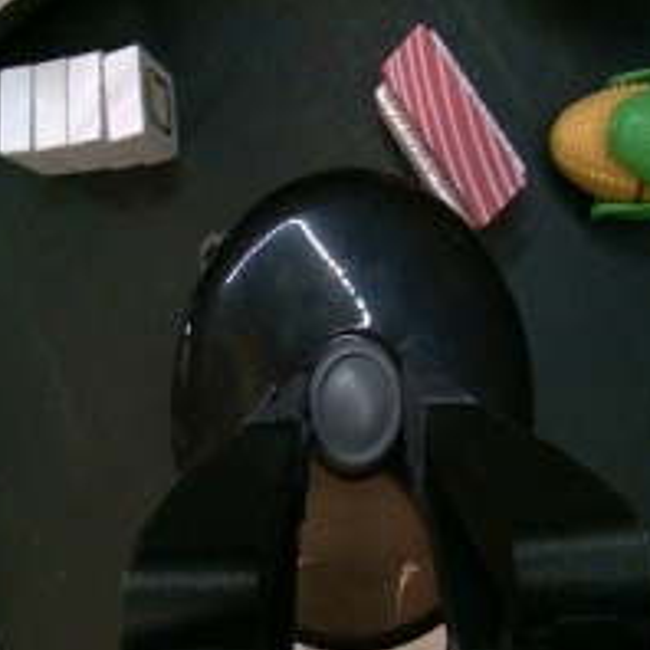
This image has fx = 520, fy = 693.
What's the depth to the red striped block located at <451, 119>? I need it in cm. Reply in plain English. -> Measured from the camera, the red striped block located at <451, 119> is 23.9 cm away.
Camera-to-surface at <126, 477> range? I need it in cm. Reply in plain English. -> The surface at <126, 477> has a depth from the camera of 30.0 cm.
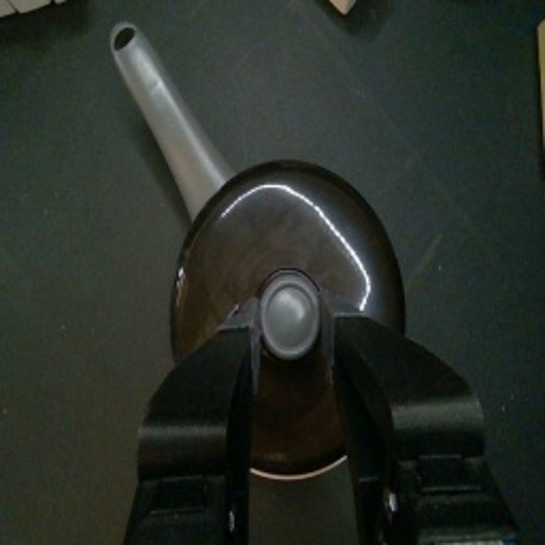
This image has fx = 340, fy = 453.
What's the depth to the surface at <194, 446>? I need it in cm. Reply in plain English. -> Measured from the camera, the surface at <194, 446> is 7.1 cm away.
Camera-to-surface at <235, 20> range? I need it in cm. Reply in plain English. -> The surface at <235, 20> has a depth from the camera of 20.6 cm.
